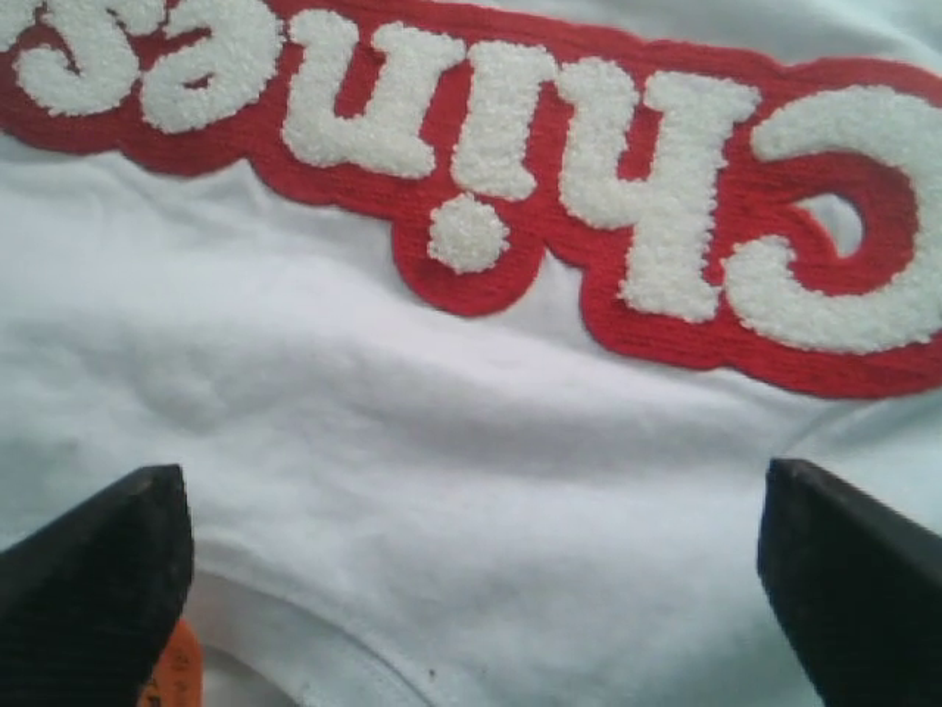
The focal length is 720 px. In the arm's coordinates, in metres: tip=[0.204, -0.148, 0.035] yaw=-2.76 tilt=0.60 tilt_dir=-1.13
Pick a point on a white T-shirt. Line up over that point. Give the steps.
White T-shirt: pixel (440, 427)
Spot straight below the gripper: (484, 510)
Offset right in the picture ≈ -0.010 m
Offset up in the picture ≈ 0.018 m
Picture right, in the arm's axes = (cos(yaw), sin(yaw)) = (cos(-2.76), sin(-2.76)) = (-0.928, -0.372)
Picture up, in the arm's axes = (-sin(yaw), cos(yaw)) = (0.372, -0.928)
Move = offset right · picture right + offset up · picture up = -0.010 · (-0.928, -0.372) + 0.018 · (0.372, -0.928) = (0.016, -0.013) m
New position = tip + move = (0.204, -0.148) + (0.016, -0.013) = (0.220, -0.161) m
Length of the move = √(0.016² + (-0.013)²) = 0.021 m
Lined up before moving (within 0.02 m)? 0.021 ≥ 0.02, so no
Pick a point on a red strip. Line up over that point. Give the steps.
Red strip: pixel (518, 243)
Spot straight below the gripper: (484, 510)
Offset right in the picture ≈ 0.009 m
Offset up in the picture ≈ 0.065 m
Picture right, in the arm's axes = (cos(yaw), sin(yaw)) = (cos(-2.76), sin(-2.76)) = (-0.928, -0.372)
Picture up, in the arm's axes = (-sin(yaw), cos(yaw)) = (0.372, -0.928)
Move = offset right · picture right + offset up · picture up = 0.009 · (-0.928, -0.372) + 0.065 · (0.372, -0.928) = (0.016, -0.064) m
New position = tip + move = (0.204, -0.148) + (0.016, -0.064) = (0.220, -0.212) m
Length of the move = √(0.016² + (-0.064)²) = 0.066 m
Lined up before moving (within 0.02 m)? 0.066 ≥ 0.02, so no
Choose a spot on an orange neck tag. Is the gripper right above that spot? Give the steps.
Orange neck tag: pixel (175, 669)
Spot straight below the gripper: (484, 510)
Offset right in the picture ≈ -0.060 m
Offset up in the picture ≈ -0.030 m
Picture right, in the arm's axes = (cos(yaw), sin(yaw)) = (cos(-2.76), sin(-2.76)) = (-0.928, -0.372)
Picture up, in the arm's axes = (-sin(yaw), cos(yaw)) = (0.372, -0.928)
Move = offset right · picture right + offset up · picture up = -0.060 · (-0.928, -0.372) + (-0.030) · (0.372, -0.928) = (0.045, 0.050) m
New position = tip + move = (0.204, -0.148) + (0.045, 0.050) = (0.249, -0.098) m
Length of the move = √(0.045² + 0.050²) = 0.067 m
Lined up (within 0.02 m)? 0.067 ≥ 0.02, so no
